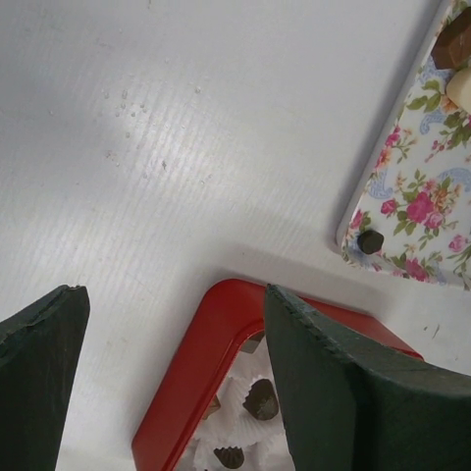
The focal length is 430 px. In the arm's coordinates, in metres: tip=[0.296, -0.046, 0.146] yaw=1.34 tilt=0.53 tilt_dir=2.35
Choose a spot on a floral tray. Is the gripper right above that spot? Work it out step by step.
Floral tray: pixel (469, 196)
Where the gripper would land: (110, 184)
Gap right in the image ≈ 0.286 m
Gap up in the image ≈ -0.030 m
Image right, in the arm's axes = (cos(yaw), sin(yaw)) = (cos(1.34), sin(1.34)) = (0.229, 0.973)
Image up, in the arm's axes = (-sin(yaw), cos(yaw)) = (-0.973, 0.229)
Move = gap right × image right + gap up × image up = 0.286 × (0.229, 0.973) + (-0.030) × (-0.973, 0.229) = (0.095, 0.271) m
Target = tip + move = (0.296, -0.046) + (0.095, 0.271) = (0.391, 0.225) m
Distance to move = √(0.095² + 0.271²) = 0.287 m
Lined up (within 0.02 m)? 0.287 ≥ 0.02, so no
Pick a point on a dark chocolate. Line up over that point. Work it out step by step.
Dark chocolate: pixel (466, 33)
Where the gripper would land: (110, 184)
Gap right in the image ≈ 0.227 m
Gap up in the image ≈ 0.087 m
Image right, in the arm's axes = (cos(yaw), sin(yaw)) = (cos(1.34), sin(1.34)) = (0.229, 0.973)
Image up, in the arm's axes = (-sin(yaw), cos(yaw)) = (-0.973, 0.229)
Move = gap right × image right + gap up × image up = 0.227 × (0.229, 0.973) + 0.087 × (-0.973, 0.229) = (-0.033, 0.241) m
Target = tip + move = (0.296, -0.046) + (-0.033, 0.241) = (0.263, 0.195) m
Distance to move = √((-0.033)² + 0.241²) = 0.243 m
Already lined up (within 0.02 m)? 0.243 ≥ 0.02, so no
